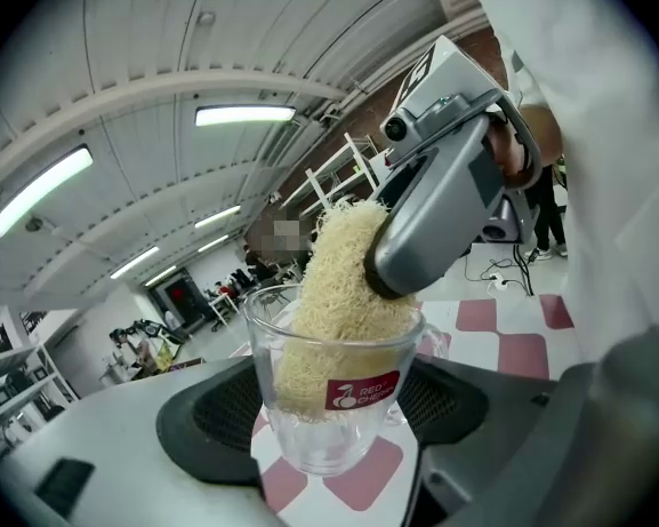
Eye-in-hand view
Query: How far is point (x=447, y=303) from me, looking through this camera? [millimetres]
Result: approximately 287 millimetres
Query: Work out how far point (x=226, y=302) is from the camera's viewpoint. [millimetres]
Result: approximately 5096 millimetres
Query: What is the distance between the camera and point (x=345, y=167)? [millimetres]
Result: approximately 3079 millimetres
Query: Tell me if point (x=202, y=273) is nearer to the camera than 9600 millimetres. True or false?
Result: true
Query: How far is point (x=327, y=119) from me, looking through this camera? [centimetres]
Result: approximately 253.6 centimetres
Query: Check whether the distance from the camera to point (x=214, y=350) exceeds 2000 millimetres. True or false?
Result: true
